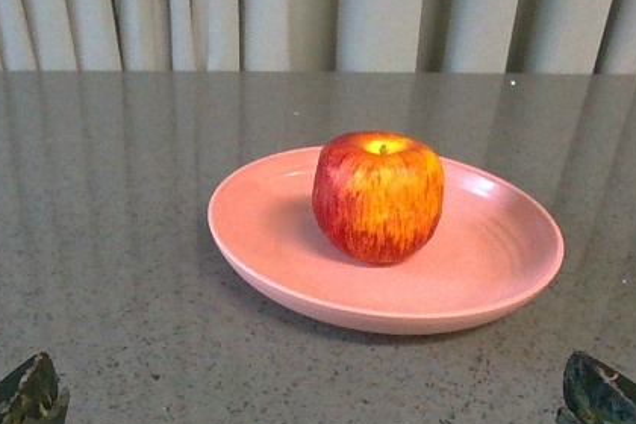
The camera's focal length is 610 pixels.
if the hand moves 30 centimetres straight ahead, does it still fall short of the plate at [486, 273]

no

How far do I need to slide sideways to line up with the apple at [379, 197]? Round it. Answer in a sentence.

To line the gripper up with the apple at [379, 197], it needs to move 6 centimetres to the right.

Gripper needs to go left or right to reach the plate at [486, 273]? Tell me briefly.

The plate at [486, 273] is positioned to the gripper's right.

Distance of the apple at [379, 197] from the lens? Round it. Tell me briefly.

The depth of the apple at [379, 197] is 30 centimetres.

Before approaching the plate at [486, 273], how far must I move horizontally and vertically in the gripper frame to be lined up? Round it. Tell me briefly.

It's 12 centimetres to the right and 11 centimetres down.

